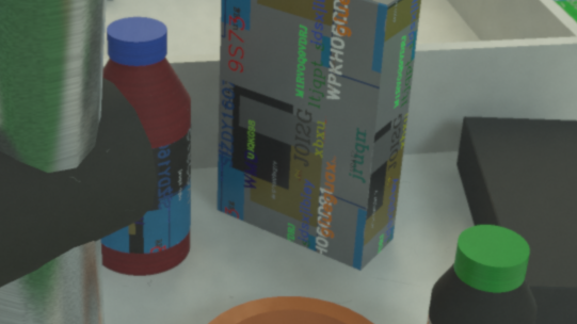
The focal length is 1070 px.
Question: For the log: distance between the box @ (314, 97) and the surface at (158, 261) (inches)? Digits only.
Answer: 4.8

Question: Checking: how far is the box @ (314, 97) from my camera right now (inches)? Digits only.
Answer: 21.9

Question: Please determine how far apart the surface at (420, 70) and the surface at (537, 177) are. I need it in inches. Digits only.
Answer: 4.1

Question: I want to know how far the surface at (171, 44) is from the camera. I need it in inches. Digits only.
Answer: 32.2

